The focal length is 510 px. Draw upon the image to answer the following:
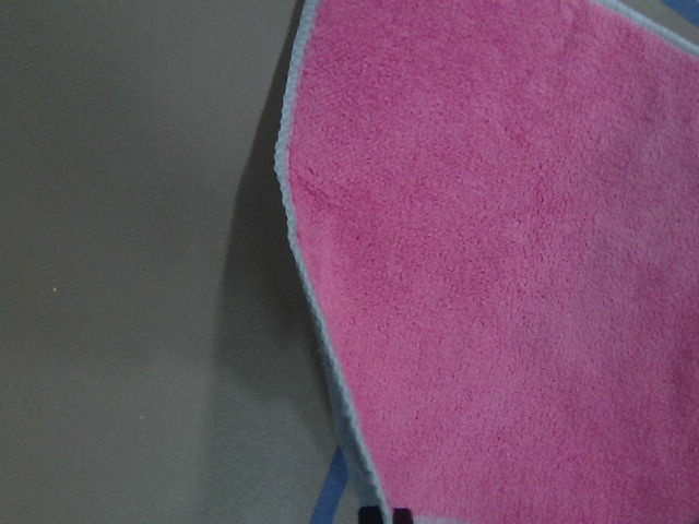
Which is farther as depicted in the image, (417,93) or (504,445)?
(504,445)

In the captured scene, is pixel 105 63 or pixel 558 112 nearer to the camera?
pixel 105 63

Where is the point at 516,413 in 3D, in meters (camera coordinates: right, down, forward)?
(0.078, 0.070, 0.237)

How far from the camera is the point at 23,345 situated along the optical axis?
175mm

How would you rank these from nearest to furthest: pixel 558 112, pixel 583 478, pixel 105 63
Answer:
pixel 105 63 → pixel 558 112 → pixel 583 478

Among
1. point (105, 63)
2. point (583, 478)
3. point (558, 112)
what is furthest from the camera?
point (583, 478)

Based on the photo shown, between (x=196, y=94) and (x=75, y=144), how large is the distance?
4.4 cm

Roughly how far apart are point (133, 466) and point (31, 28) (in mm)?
157

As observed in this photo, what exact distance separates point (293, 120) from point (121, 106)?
0.195 feet

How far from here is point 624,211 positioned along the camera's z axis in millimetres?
243

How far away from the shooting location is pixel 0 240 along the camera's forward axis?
0.168 m

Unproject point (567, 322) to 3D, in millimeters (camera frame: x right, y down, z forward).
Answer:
(104, 28, 241)

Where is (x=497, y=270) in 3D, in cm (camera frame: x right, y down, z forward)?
(6.6, 0.3, 22.6)

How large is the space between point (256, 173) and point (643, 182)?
186 mm

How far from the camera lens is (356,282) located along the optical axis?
0.204m

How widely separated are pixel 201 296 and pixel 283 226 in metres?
0.041

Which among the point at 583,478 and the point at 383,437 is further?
the point at 583,478

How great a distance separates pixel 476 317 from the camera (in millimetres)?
226

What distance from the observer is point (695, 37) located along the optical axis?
9.66 inches

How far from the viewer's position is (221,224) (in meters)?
0.189

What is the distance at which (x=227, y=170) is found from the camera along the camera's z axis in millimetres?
187

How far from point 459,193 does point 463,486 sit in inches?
5.17

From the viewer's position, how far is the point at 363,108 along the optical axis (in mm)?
197
